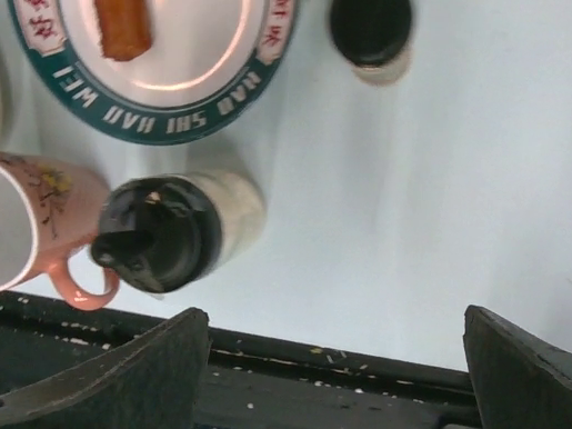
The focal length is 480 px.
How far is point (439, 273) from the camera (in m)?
0.348
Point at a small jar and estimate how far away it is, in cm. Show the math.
Pixel: (370, 18)
Opposite edges: (332, 40), (409, 40)
Apparent span = 409 - 332 = 77 px
Physical span ≈ 3.6 cm
Depth = focal length · physical span / apparent span = 480 · 3.6 / 77 = 22.4 cm
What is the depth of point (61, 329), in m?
0.406
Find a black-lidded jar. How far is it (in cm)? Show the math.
Pixel: (181, 222)
Opposite edges: (171, 176), (183, 285)
Apparent span = √((183 - 171)² + (285 - 176)²) = 110 px
Physical span ≈ 5.8 cm
Depth = focal length · physical span / apparent span = 480 · 5.8 / 110 = 25.3 cm
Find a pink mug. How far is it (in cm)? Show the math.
Pixel: (1, 209)
Opposite edges: (5, 289), (26, 156)
Apparent span = √((26 - 5)² + (289 - 156)²) = 135 px
Physical span ≈ 7.9 cm
Depth = focal length · physical span / apparent span = 480 · 7.9 / 135 = 28.1 cm
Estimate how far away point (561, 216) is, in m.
0.327
